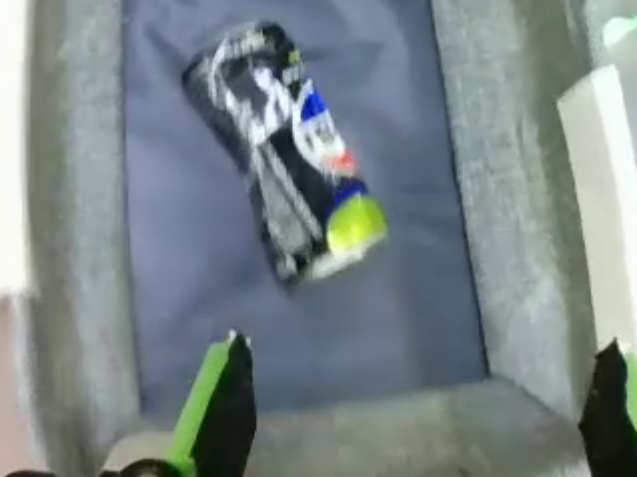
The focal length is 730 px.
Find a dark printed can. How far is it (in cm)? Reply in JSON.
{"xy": [319, 219], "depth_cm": 28.4}
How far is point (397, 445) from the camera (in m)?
0.292
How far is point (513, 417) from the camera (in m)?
0.301
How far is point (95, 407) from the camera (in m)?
0.272
